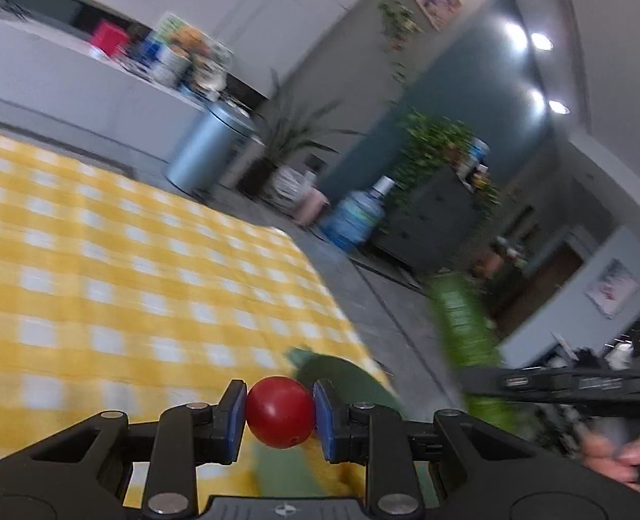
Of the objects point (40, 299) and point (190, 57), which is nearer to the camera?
point (40, 299)

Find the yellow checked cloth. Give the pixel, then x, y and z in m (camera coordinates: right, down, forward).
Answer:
(74, 283), at (-0.213, 0.016, 0.293)

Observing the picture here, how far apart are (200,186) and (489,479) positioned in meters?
1.670

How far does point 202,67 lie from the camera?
1620mm

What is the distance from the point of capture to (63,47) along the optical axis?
1.069 meters

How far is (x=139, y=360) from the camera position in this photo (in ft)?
0.947

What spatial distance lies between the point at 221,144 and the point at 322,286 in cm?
104.4

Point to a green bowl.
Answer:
(335, 372)

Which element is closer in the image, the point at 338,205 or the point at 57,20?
the point at 57,20

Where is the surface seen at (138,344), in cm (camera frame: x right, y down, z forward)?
(-15.3, 7.0, 30.1)

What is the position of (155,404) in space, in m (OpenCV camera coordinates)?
(-0.126, 0.109, 0.267)

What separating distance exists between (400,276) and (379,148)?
121.3 centimetres

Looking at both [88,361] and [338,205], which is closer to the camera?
[88,361]

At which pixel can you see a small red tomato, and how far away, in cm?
(279, 411), 13.1 cm

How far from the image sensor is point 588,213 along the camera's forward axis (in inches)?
163.17

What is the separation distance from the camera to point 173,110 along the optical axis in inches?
59.34

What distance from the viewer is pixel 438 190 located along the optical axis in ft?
9.313

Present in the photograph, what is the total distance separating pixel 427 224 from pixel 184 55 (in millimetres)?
2224

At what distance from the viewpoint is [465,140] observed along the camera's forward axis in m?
2.718

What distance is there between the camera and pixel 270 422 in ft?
0.425
